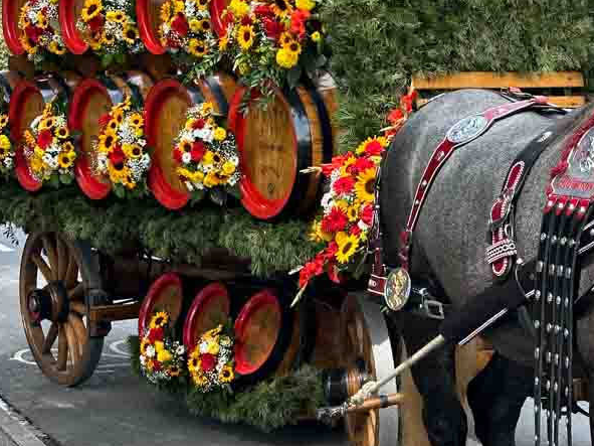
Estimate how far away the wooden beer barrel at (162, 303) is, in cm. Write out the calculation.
Edges: (175, 272), (139, 338)
True size ~ 39.8 cm
Size in the image = sqrt((175 - 139)**2 + (338 - 272)**2) = 75 px
Focal length ~ 1320 px
Distance from the camera = focal length * true size / size in the image = 1320 * 39.8 / 75 = 700.5 cm
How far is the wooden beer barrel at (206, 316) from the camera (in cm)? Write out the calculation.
Edges: (182, 330), (230, 297)
True size ~ 29.6 cm
Size in the image = sqrt((230 - 182)**2 + (330 - 297)**2) = 58 px
Distance from the camera = focal length * true size / size in the image = 1320 * 29.6 / 58 = 673.7 cm
